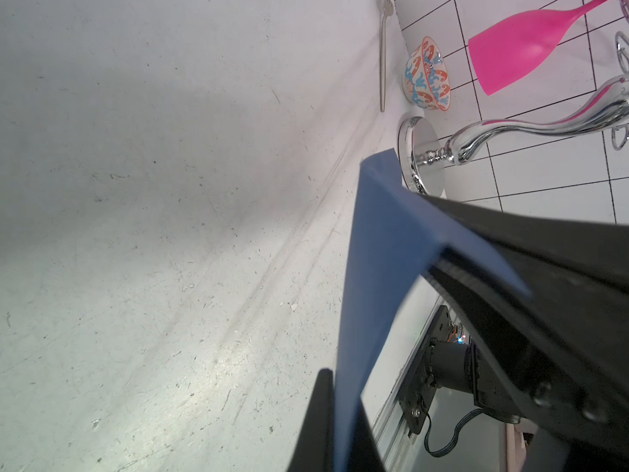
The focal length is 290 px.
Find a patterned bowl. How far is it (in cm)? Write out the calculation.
Position in the image: (425, 72)
Endpoints: (426, 108), (428, 37)
Size in the image = sqrt((428 - 426)**2 + (108 - 37)**2) = 71 px
Actual size ~ 11.7 cm
Depth = focal length * actual size / size in the image = 290 * 11.7 / 71 = 47.8 cm
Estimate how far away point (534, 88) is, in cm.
51.5
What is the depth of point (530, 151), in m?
0.55
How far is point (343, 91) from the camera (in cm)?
38.6
